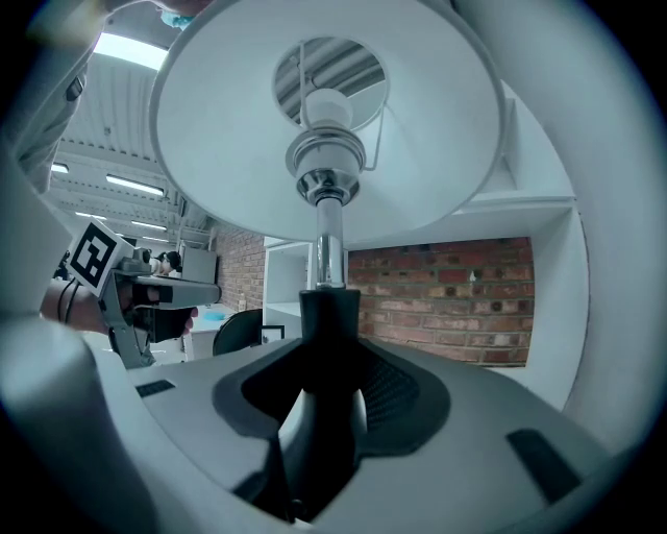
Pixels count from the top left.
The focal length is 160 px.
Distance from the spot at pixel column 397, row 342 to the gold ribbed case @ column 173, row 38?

No gold ribbed case in view, so I can't say.

Point to the bright metal stem, then give the depth in inches.

column 328, row 237, 3.9 in

The spot at pixel column 465, row 283 and the spot at pixel column 379, row 271: which is further from the camera?

It would be the spot at pixel column 379, row 271.

